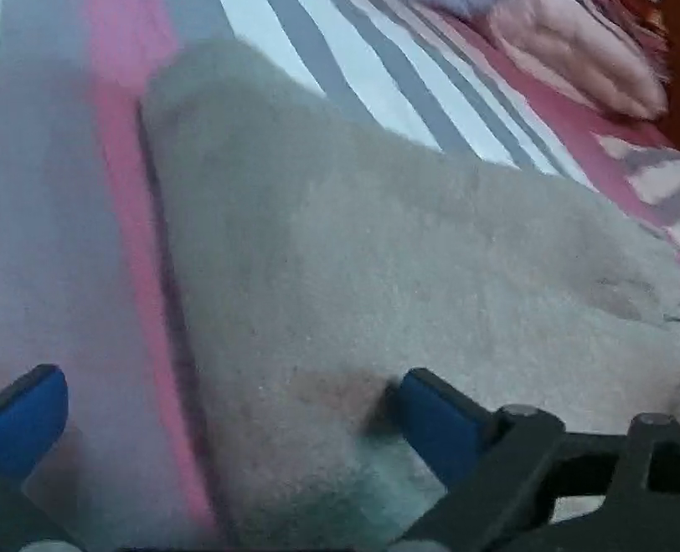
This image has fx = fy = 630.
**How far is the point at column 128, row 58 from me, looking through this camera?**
That's 31.2 centimetres.

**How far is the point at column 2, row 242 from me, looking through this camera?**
That's 18.4 centimetres.

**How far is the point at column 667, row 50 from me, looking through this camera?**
That's 121.6 centimetres.

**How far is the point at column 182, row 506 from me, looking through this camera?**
That's 16.2 centimetres.

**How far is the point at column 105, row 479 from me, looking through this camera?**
That's 15.3 centimetres.

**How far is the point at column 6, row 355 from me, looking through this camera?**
That's 15.9 centimetres.

